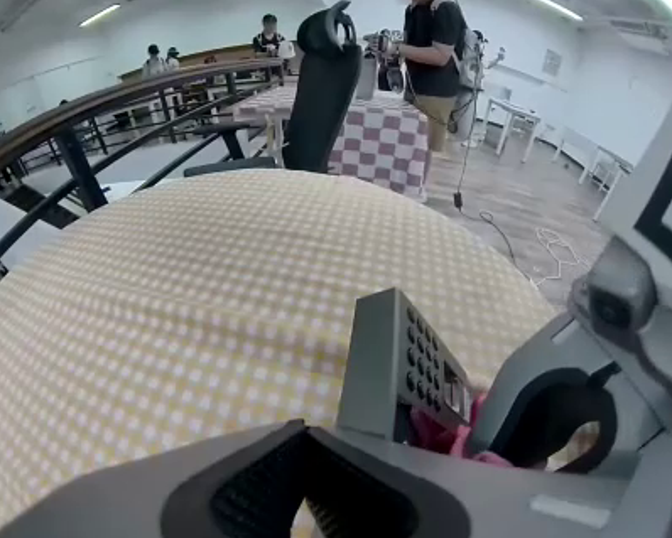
Taking depth into account, the chair at 321,86 and the spot at pixel 299,174 are 0.477m apart.
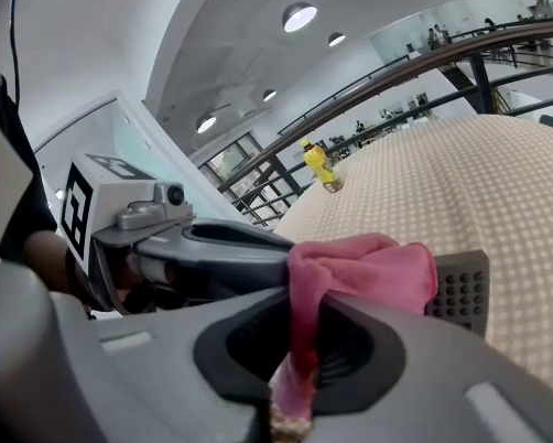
Taking depth into account, the spot at pixel 419,196 and the spot at pixel 167,184 are 0.442m apart.
